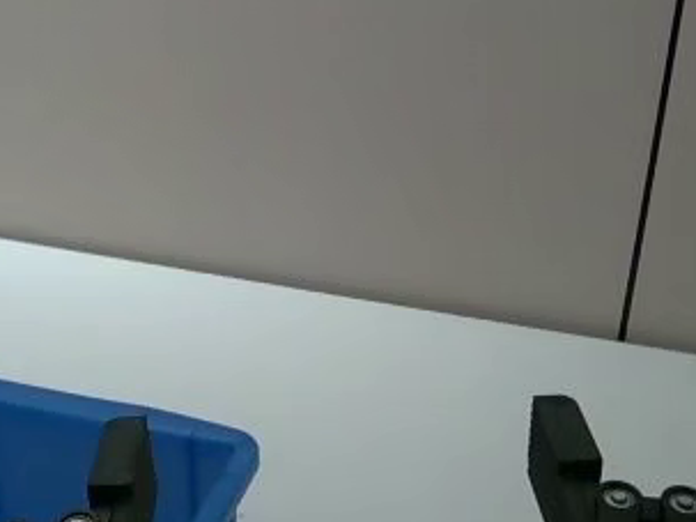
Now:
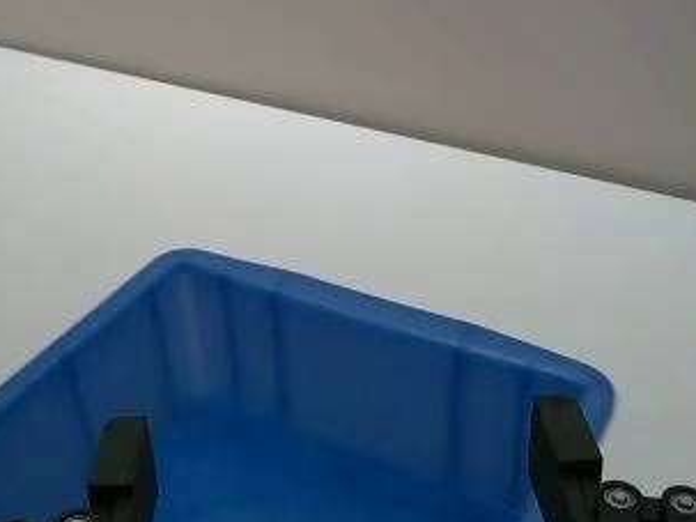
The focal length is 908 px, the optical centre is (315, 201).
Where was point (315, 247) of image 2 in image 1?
[31, 362]
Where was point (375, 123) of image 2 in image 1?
[90, 247]
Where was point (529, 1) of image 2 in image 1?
[213, 138]
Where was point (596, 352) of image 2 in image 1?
[272, 429]
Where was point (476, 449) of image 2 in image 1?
[160, 514]
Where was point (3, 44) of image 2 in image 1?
out of view
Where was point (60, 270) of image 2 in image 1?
out of view
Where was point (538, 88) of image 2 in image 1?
[227, 210]
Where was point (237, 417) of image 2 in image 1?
out of view
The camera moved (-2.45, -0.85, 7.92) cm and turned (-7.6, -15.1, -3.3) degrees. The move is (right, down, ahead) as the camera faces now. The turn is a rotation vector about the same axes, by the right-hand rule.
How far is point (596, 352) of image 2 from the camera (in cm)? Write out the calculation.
In image 1: (272, 429)
Lens distortion: small
Without the rotation = (272, 429) rotated by (7.6, 15.1, 3.3) degrees = (503, 311)
Shift in x = 503 - 596 = -93 px
Pixels from centre = 503 - 315 = 188 px
Depth = (focal length * move right - pixels from centre * move ahead) / shift = (908 * (-2.45) - 188 * 7.92) / (-93) = (-2224.6 - 1488.96) / (-93) = -3713.56 / (-93) = 39.9 cm
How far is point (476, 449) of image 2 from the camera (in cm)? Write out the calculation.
In image 1: (160, 514)
Lens distortion: small
Without the rotation = (160, 514) rotated by (7.6, 15.1, 3.3) degrees = (389, 379)
Shift in x = 389 - 476 = -87 px
Pixels from centre = 389 - 315 = 74 px
Depth = (focal length * move right - pixels from centre * move ahead) / shift = (908 * (-2.45) - 74 * 7.92) / (-87) = (-2224.6 - 586.08) / (-87) = -2810.68 / (-87) = 32.3 cm
